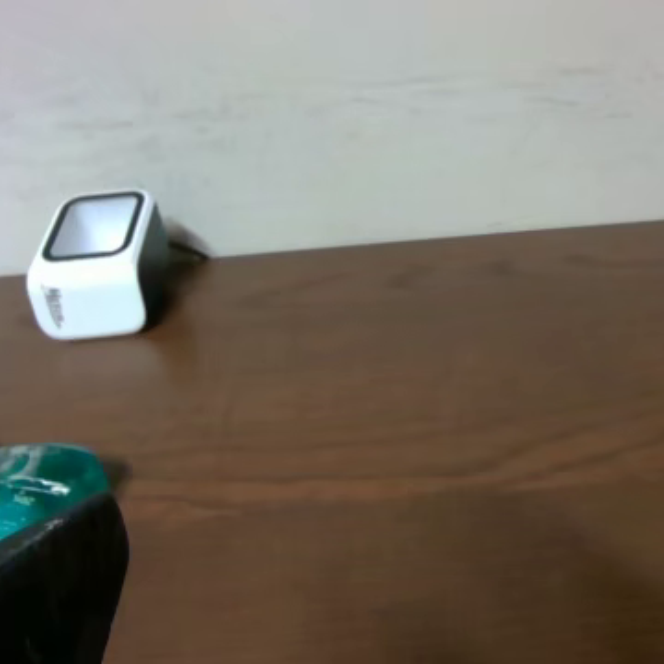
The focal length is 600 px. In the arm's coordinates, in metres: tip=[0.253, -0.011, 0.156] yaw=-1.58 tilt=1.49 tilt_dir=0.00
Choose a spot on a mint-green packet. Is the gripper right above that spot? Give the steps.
Mint-green packet: pixel (19, 482)
Going straight down, the gripper lands: below the image
Error right in the image ≈ -0.209 m
Error up in the image ≈ 0.149 m
Image right, in the arm's axes = (cos(yaw), sin(yaw)) = (cos(-1.58), sin(-1.58)) = (-0.009, -1.000)
Image up, in the arm's axes = (-sin(yaw), cos(yaw)) = (1.000, -0.009)
Move = error right × image right + error up × image up = -0.209 × (-0.009, -1.000) + 0.149 × (1.000, -0.009) = (0.151, 0.208) m
Target = tip + move = (0.253, -0.011) + (0.151, 0.208) = (0.404, 0.197) m
Length of the move = √(0.151² + 0.208²) = 0.257 m
Lined up (within 0.02 m)? 0.257 ≥ 0.02, so no
